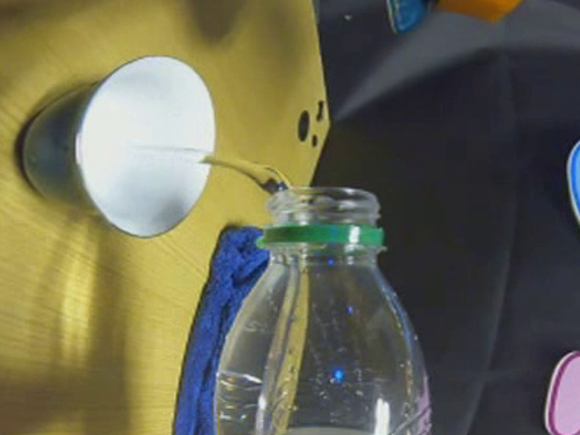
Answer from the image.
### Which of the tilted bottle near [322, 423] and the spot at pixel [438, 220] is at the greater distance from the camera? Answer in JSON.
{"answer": "spot at pixel [438, 220]"}

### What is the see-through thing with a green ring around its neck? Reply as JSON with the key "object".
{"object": "bottle"}

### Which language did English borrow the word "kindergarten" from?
From German

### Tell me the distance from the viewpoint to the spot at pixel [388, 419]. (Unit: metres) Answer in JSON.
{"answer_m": 0.087}

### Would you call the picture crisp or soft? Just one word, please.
Soft

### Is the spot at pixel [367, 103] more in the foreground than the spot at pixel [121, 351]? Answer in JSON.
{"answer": false}

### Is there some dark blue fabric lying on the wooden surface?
Yes, there is a piece of dark blue fabric on the wood.

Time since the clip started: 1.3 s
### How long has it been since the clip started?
It has been 1.3 s since the clip started.

